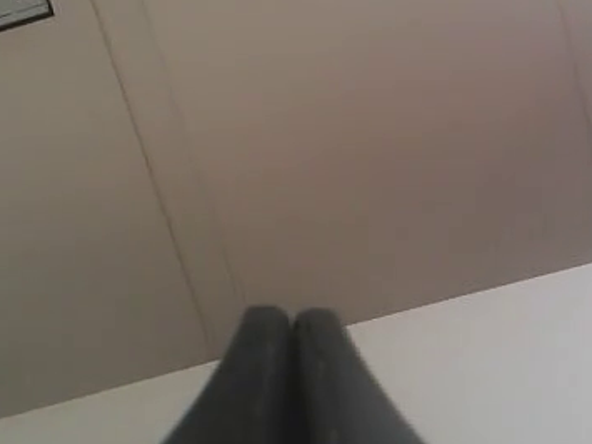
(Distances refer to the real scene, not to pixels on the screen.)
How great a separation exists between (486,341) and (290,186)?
296 millimetres

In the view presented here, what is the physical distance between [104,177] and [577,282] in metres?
0.490

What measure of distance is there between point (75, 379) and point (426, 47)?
0.537 m

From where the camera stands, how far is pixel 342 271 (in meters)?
0.910

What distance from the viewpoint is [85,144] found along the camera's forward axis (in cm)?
87.6

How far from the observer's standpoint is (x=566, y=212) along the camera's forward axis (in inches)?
35.15

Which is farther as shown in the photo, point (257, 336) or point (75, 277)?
point (75, 277)

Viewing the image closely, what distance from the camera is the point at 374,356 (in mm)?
710

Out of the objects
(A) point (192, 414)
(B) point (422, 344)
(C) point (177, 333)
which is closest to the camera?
(A) point (192, 414)

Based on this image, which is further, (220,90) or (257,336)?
(220,90)

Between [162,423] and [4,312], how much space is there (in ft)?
1.035

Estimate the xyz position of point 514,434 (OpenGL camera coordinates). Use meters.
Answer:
(0.140, -0.135, -0.545)

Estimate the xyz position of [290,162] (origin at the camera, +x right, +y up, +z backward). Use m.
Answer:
(-0.005, 0.064, -0.878)

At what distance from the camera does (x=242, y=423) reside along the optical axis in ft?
0.282

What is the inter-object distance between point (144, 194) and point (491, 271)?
387 mm

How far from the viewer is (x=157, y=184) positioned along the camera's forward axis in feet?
2.913

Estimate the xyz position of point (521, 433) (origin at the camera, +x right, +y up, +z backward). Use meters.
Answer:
(0.143, -0.133, -0.543)

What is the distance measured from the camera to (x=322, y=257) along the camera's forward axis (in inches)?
35.67

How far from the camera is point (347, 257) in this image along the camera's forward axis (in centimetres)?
90.6

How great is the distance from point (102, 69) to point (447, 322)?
434 millimetres

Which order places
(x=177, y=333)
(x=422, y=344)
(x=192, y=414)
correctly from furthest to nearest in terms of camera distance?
(x=177, y=333) → (x=422, y=344) → (x=192, y=414)

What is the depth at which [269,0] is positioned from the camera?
0.828 metres
